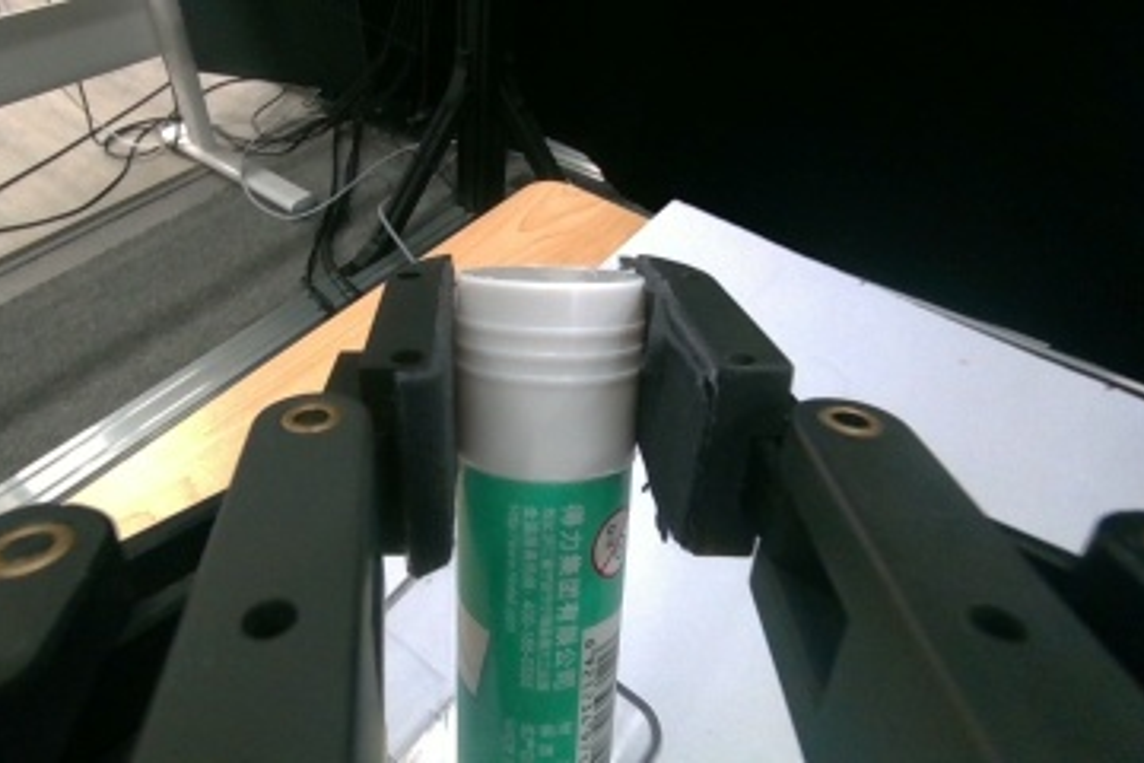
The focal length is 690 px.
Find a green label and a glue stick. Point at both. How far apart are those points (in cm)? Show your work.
Green label: at (538, 529), depth ≈ 9.8 cm
Glue stick: at (548, 322), depth ≈ 9.3 cm
Difference in the image plane ≈ 2.9 cm
Depth difference = 9.8 − 9.3 = 0.5 cm
Straight-line distance = √(difference in the image plane² + depth difference²) = √(2.9² + 0.5²) = 2.9 cm
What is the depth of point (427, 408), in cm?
8.2
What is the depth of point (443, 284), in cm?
10.5
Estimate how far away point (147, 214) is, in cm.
146.9
